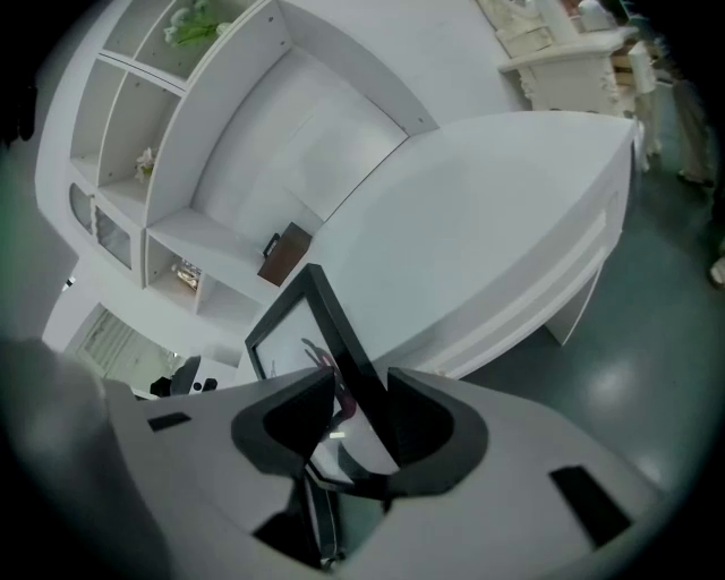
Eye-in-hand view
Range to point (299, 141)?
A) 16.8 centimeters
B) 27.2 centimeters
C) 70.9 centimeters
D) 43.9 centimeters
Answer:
D
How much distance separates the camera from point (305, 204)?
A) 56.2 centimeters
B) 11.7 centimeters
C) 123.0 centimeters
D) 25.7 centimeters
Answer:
A
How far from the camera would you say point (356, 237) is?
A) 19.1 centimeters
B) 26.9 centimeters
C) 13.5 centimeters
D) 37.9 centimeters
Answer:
B
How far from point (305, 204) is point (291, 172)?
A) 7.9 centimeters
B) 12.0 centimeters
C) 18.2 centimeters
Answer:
B
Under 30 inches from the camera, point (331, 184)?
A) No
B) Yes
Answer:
B
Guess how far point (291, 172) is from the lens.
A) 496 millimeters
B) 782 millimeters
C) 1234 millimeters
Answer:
A
